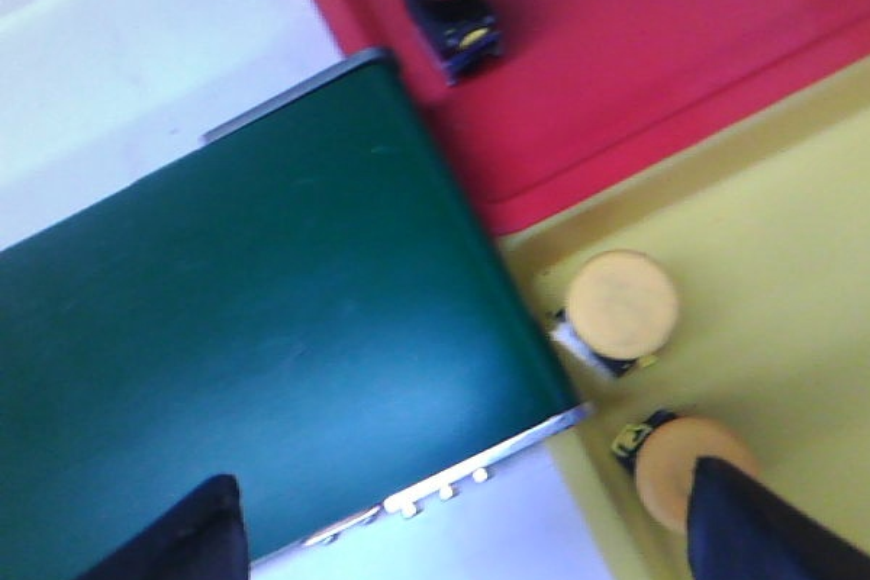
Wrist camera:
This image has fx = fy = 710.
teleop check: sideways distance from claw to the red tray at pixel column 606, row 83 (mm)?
right 63

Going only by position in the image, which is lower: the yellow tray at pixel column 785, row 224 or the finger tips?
the finger tips

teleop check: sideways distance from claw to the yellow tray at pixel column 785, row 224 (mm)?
right 138

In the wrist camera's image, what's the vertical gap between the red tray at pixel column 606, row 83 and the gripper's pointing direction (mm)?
up 60

